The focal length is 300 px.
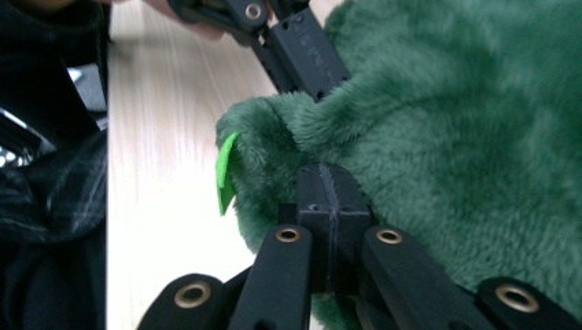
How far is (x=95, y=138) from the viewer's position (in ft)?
1.04

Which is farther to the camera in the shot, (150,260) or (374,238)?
(150,260)

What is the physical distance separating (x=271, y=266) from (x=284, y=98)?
0.07 m

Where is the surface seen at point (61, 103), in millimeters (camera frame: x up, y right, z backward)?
(79, -297, -384)

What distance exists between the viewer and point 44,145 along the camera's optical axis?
40.6 centimetres

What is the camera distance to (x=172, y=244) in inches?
6.13

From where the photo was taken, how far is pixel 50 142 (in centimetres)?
40.4

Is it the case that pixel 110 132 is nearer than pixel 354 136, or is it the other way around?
pixel 354 136

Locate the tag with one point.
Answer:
(223, 171)

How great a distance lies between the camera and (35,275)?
20.6cm

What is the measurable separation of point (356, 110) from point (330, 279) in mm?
57

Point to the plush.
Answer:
[445, 138]

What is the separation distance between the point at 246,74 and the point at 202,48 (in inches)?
2.22

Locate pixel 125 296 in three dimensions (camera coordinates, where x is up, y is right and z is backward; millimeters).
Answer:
(-65, -82, -147)

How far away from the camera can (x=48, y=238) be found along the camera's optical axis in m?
0.23

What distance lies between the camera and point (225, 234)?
0.15 metres

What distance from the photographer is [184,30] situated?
258mm

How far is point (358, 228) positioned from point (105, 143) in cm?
31.3

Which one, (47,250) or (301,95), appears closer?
(301,95)
